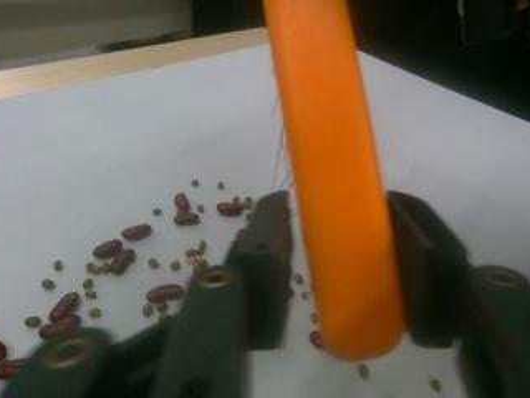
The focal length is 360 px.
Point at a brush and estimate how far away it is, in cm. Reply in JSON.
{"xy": [337, 199], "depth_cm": 8.4}
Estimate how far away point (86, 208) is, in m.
0.219
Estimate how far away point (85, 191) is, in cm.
22.9
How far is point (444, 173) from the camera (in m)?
0.311
